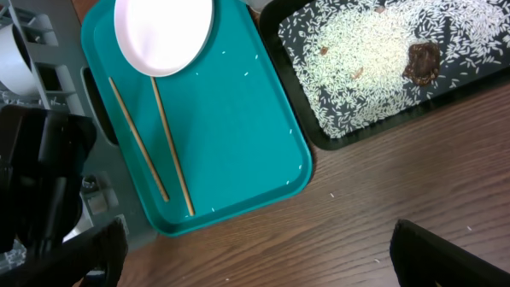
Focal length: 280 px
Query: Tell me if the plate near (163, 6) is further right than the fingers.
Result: Nope.
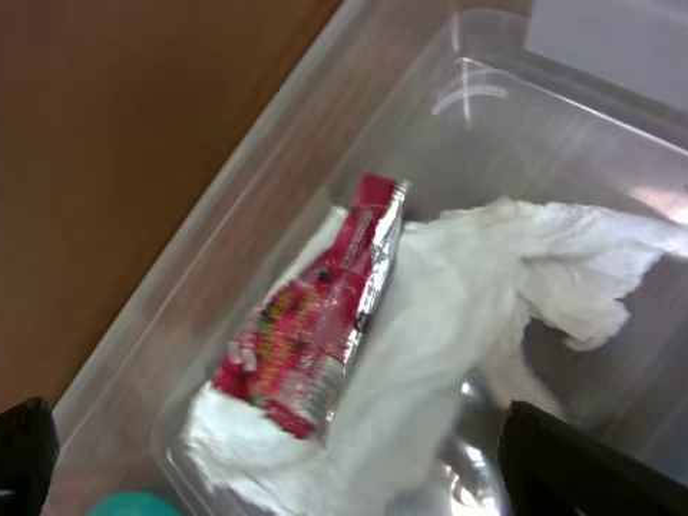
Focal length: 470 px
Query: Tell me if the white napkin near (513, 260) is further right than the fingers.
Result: Yep.
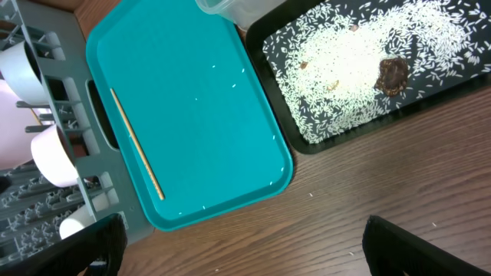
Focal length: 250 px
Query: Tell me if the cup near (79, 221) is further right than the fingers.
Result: Nope.
